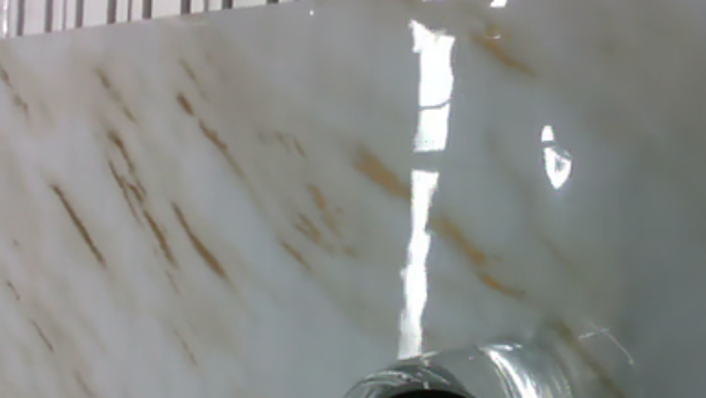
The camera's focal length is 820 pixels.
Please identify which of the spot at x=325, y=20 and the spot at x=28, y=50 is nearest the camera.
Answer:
spot at x=325, y=20
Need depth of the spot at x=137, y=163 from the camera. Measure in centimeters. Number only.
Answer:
58.7
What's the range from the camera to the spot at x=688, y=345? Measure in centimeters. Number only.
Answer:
33.7
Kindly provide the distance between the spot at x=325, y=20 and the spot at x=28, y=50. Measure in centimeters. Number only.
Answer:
30.5
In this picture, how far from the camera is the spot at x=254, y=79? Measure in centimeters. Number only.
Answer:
51.5
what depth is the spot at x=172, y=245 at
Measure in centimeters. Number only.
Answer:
56.1
